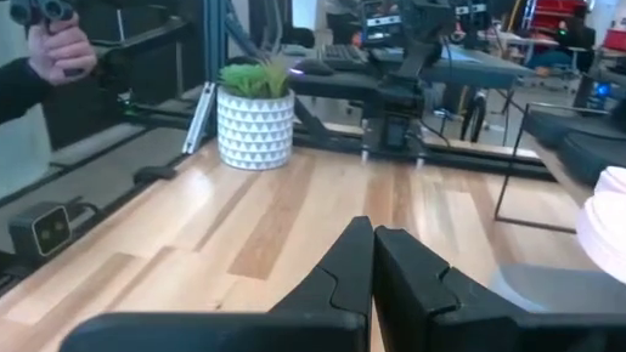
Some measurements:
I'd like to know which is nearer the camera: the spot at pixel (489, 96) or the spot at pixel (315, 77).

spot at pixel (315, 77)

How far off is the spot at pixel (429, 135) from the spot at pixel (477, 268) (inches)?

17.0

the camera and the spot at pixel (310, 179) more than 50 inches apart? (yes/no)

no

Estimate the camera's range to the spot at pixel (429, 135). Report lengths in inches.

33.5

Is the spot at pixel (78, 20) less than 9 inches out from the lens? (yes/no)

no

